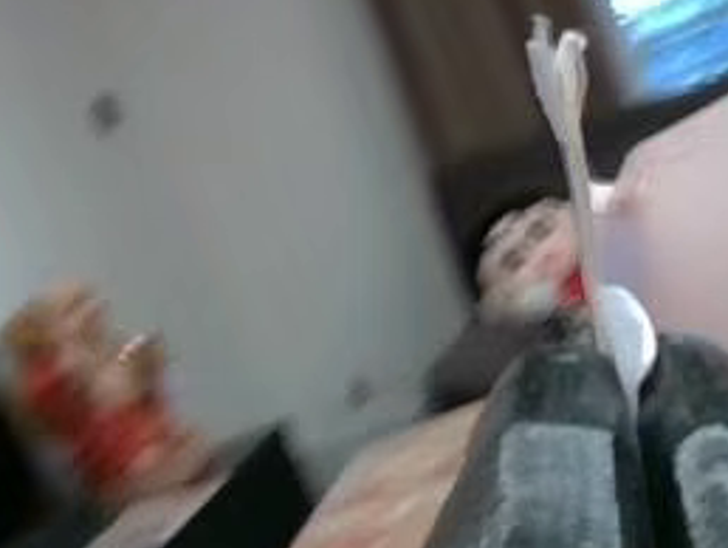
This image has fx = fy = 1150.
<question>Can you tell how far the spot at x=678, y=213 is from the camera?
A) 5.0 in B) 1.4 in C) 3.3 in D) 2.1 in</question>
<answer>A</answer>
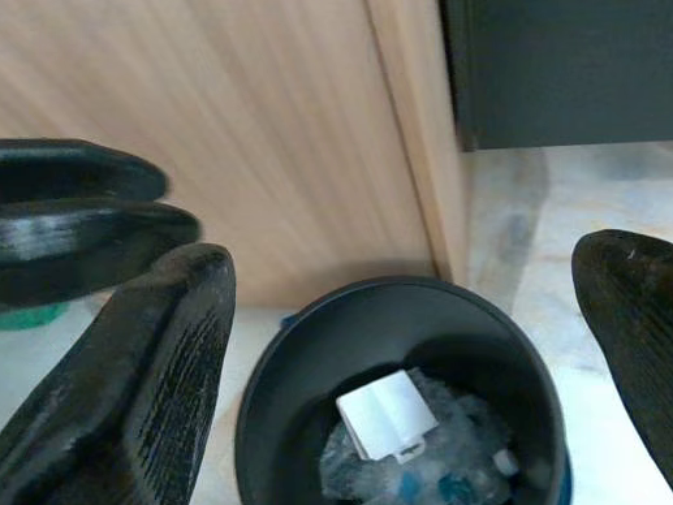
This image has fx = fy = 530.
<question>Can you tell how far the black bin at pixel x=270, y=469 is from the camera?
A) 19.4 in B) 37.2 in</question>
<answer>A</answer>
